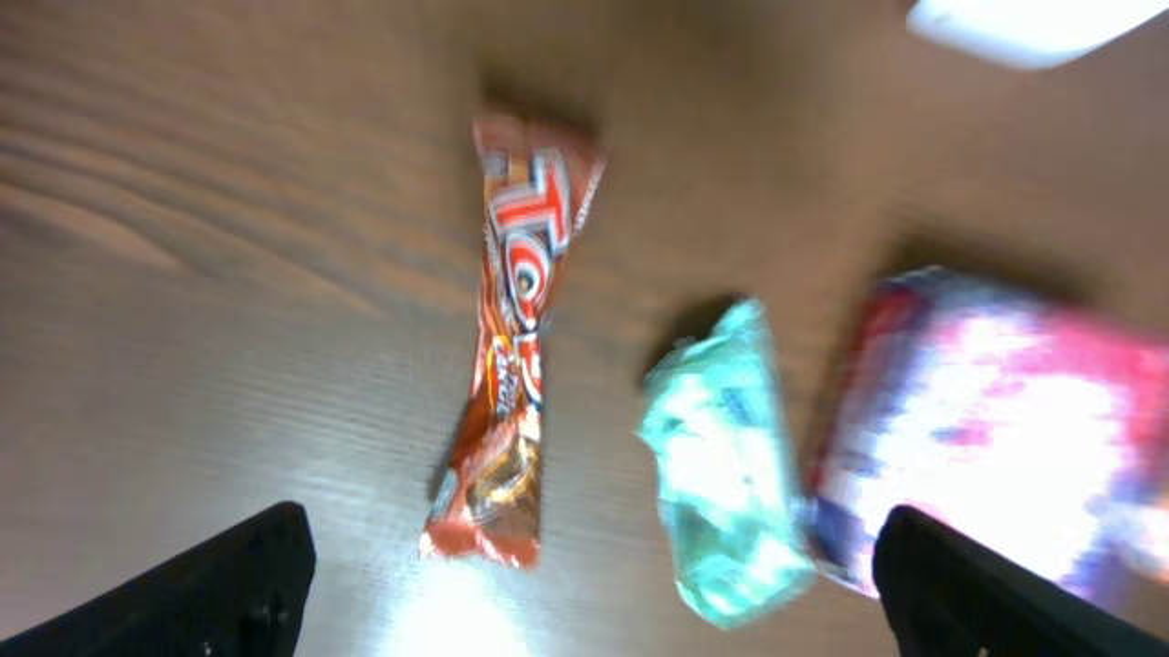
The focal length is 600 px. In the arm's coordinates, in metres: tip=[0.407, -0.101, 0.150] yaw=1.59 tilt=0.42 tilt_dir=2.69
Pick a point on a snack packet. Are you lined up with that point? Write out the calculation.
Snack packet: at (541, 161)
Going straight down, the gripper lands at: (517, 390)
Gap right in the picture ≈ 0.009 m
Gap up in the picture ≈ 0.083 m
Picture right, in the arm's axes = (cos(yaw), sin(yaw)) = (cos(1.59), sin(1.59)) = (-0.019, 1.000)
Picture up, in the arm's axes = (-sin(yaw), cos(yaw)) = (-1.000, -0.019)
Move = gap right × picture right + gap up × picture up = 0.009 × (-0.019, 1.000) + 0.083 × (-1.000, -0.019) = (-0.083, 0.007) m
New position = tip + move = (0.407, -0.101) + (-0.083, 0.007) = (0.324, -0.094) m
Length of the move = √((-0.083)² + 0.007²) = 0.083 m
Lined up (within 0.02 m)? 0.083 ≥ 0.02, so no
